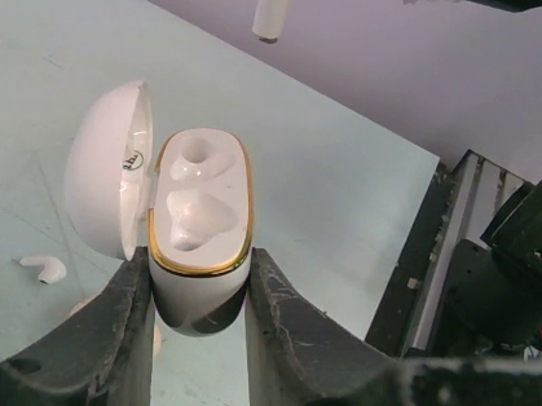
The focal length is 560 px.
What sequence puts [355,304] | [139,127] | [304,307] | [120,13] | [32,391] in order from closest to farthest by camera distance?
[32,391], [304,307], [139,127], [355,304], [120,13]

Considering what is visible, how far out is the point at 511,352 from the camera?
43.8 centimetres

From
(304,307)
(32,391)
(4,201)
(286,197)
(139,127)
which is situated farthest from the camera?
(286,197)

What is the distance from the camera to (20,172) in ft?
1.357

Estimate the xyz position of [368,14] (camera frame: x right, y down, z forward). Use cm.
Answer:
(11.8, -23.3, 69.7)

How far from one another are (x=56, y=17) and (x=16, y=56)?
11.6 cm

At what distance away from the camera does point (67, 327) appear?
3.53 inches

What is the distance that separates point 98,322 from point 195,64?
1.965ft

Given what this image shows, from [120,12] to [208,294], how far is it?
0.663 metres

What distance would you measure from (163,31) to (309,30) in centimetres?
19.1

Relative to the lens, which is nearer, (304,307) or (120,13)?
(304,307)

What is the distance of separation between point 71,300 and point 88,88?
0.866 feet

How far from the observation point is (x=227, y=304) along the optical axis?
11.8 cm

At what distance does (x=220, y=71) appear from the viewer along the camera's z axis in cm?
66.4

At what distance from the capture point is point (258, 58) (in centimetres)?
72.8

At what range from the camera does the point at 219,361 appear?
0.355 meters

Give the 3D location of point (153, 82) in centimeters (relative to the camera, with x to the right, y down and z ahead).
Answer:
(-12.8, -13.1, 59.2)

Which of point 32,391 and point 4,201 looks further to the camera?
point 4,201

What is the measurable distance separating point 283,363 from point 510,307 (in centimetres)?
39.0

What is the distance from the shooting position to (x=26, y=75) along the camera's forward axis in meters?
0.514

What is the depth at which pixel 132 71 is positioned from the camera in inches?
23.29

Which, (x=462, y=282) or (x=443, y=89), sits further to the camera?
(x=443, y=89)

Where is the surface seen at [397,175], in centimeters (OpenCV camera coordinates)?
(13.7, -3.1, 62.7)
